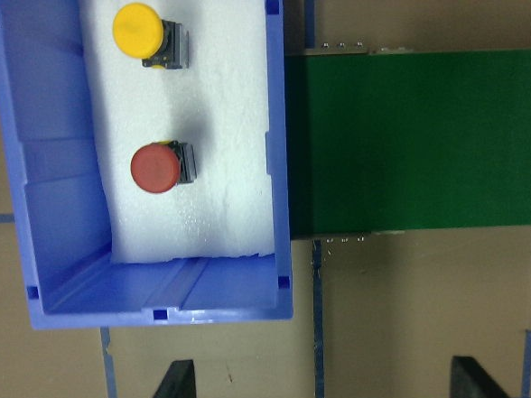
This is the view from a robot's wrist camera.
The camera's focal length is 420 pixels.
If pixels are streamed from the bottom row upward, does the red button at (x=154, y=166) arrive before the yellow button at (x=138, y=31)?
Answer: yes
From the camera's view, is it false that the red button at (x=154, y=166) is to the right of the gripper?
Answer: yes
